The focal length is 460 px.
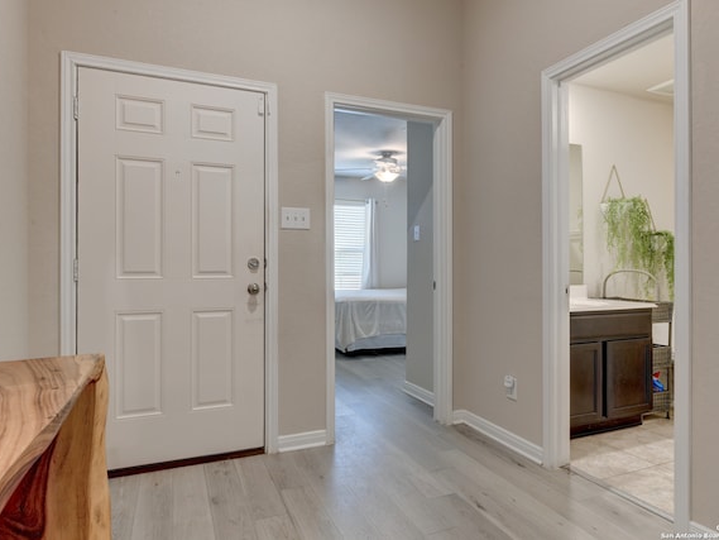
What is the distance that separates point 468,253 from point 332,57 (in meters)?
1.43

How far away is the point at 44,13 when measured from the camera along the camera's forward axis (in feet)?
6.98

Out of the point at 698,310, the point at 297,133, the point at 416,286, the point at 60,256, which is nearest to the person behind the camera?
the point at 698,310

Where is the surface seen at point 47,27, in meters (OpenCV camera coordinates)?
(-1.44, -1.12, 2.13)

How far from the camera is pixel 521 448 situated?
247 cm

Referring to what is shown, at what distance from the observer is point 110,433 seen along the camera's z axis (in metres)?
2.25

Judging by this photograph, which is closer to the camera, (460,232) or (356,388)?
(460,232)

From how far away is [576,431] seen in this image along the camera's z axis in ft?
8.97

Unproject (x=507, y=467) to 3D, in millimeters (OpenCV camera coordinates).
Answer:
(748, 996, 2297)

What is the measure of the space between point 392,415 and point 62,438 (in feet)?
7.72

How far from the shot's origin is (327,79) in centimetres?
261

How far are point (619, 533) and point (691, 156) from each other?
1428 millimetres

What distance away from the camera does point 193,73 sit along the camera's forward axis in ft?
7.71

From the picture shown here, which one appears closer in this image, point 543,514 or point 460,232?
point 543,514

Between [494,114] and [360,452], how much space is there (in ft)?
6.83

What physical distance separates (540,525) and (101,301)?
2.18m

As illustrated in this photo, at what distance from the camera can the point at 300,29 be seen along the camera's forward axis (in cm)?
255

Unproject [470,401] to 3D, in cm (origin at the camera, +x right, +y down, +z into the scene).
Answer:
(71, 84, 290)

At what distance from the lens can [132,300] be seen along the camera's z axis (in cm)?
227

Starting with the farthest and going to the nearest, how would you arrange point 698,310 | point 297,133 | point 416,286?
point 416,286 > point 297,133 > point 698,310

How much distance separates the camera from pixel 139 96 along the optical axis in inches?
89.2

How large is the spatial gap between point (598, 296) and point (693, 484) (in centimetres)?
206

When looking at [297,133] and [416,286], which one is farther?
[416,286]
